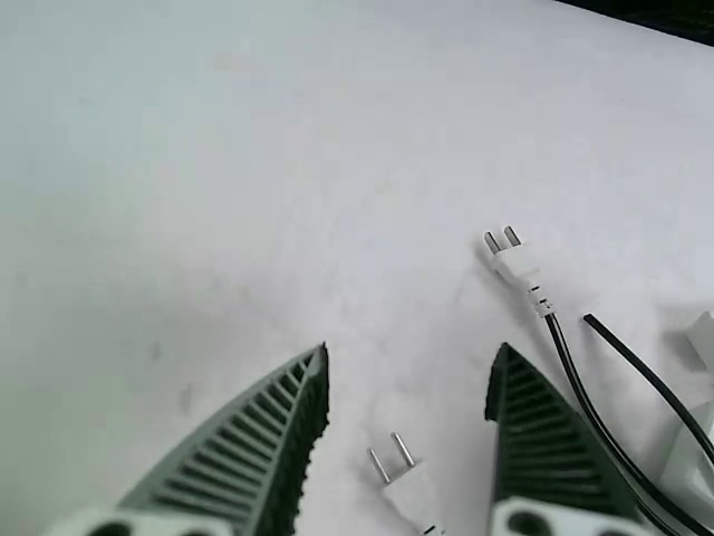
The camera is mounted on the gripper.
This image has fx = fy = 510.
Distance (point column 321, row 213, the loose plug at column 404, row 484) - 0.121 meters.
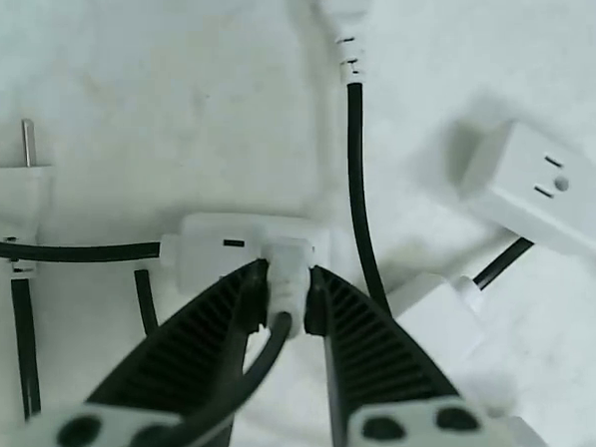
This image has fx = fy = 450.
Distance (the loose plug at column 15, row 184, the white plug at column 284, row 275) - 0.105 meters.
